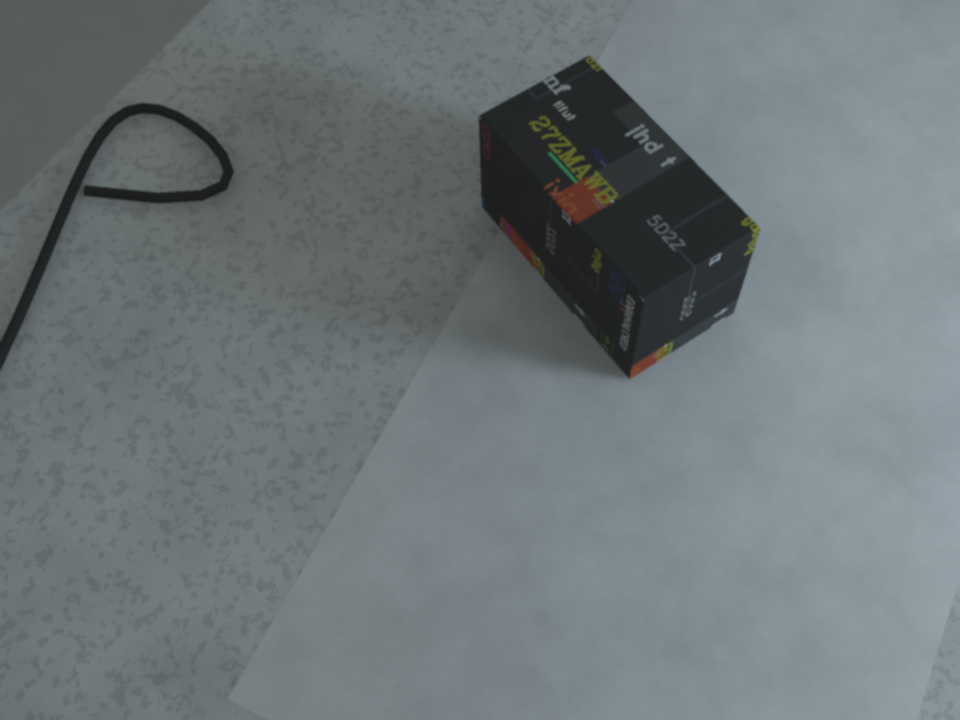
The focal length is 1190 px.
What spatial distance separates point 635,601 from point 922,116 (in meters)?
0.324

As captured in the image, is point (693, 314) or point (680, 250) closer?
point (680, 250)

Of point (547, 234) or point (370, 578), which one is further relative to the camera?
point (547, 234)

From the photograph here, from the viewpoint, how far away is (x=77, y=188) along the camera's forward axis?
64.0 centimetres

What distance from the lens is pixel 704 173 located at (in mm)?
547

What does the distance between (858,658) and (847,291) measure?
0.187m

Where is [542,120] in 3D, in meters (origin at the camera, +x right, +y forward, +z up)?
(0.030, 0.565, 0.113)

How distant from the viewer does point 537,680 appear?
20.11 inches

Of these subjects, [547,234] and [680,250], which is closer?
[680,250]

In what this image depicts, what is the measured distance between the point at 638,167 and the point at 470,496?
0.170 metres

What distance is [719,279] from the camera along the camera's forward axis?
55.0 cm

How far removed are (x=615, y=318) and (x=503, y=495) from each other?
9.7 cm

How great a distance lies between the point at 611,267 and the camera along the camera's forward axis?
1.730 feet

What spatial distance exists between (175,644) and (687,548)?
231 mm

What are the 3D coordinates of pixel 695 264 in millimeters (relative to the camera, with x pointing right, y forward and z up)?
(94, 523, 42)

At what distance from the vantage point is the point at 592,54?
68.3 cm

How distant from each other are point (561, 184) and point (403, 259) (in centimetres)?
10.9

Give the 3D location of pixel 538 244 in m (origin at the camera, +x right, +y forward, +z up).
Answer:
(0.029, 0.589, 0.057)

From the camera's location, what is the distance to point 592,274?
550 millimetres

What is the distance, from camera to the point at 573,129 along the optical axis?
0.561 meters

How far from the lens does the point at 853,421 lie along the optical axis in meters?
0.567
